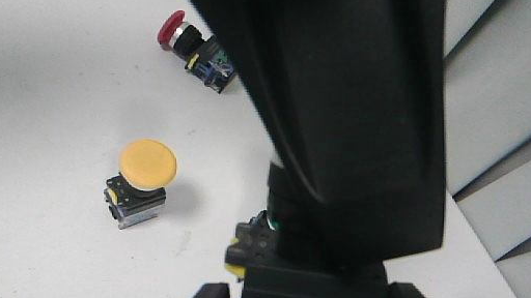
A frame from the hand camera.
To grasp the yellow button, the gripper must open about 3.7 centimetres.
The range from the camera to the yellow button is 35.2 centimetres.
